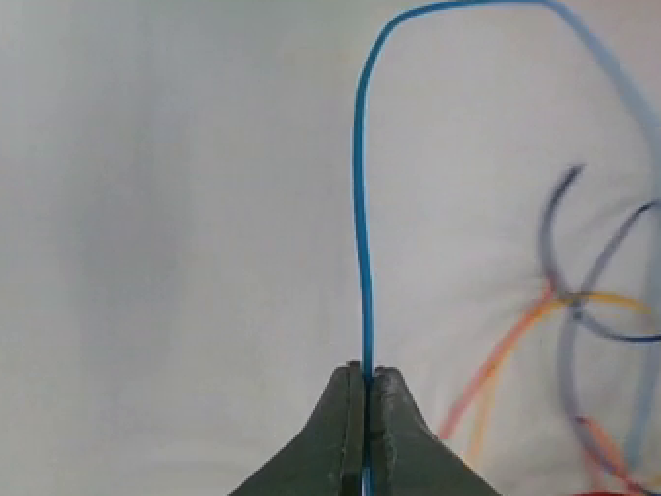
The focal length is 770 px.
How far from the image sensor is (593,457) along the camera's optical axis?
0.253 meters

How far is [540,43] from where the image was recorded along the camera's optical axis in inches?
9.50

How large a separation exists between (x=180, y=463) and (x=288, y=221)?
81 millimetres

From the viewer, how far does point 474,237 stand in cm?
24.2

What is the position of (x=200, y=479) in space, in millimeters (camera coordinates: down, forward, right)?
(72, 235, -40)

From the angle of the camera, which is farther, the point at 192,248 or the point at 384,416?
the point at 192,248

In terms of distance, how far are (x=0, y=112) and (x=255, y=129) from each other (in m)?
0.070

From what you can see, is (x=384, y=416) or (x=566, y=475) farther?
(x=566, y=475)

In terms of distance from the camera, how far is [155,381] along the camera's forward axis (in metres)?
0.231

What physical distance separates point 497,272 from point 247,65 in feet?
0.330

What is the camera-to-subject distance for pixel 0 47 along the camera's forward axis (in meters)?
0.219

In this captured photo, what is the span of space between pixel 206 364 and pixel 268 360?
0.062 ft

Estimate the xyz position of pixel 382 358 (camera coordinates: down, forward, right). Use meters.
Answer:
(0.035, 0.240, 0.017)

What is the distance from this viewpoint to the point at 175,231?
22.9 centimetres

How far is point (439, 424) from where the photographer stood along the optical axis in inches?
9.63

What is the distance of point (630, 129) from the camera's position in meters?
0.247
